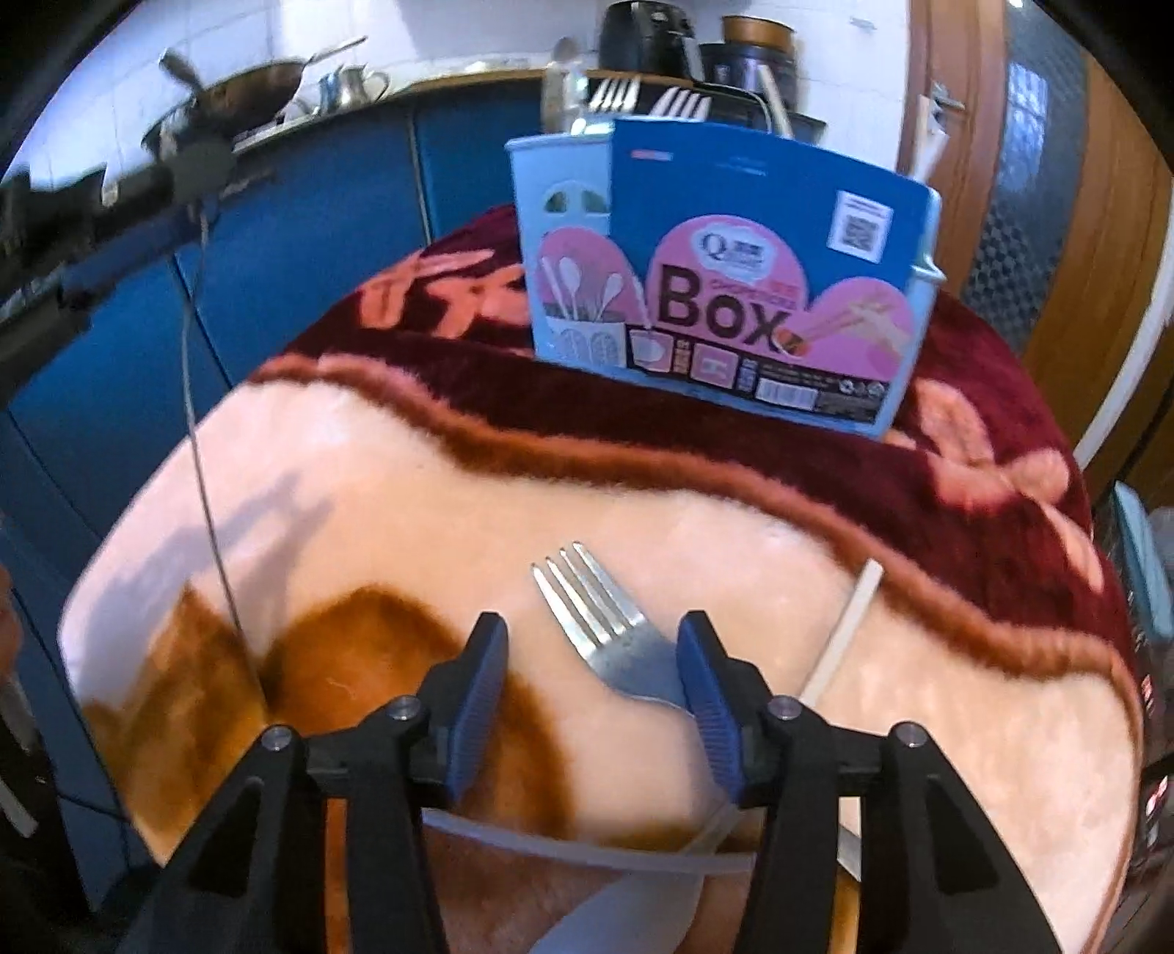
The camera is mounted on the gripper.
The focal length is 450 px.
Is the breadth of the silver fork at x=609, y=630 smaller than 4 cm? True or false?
true
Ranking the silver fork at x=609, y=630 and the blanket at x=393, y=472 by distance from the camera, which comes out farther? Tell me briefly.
The blanket, by depth.
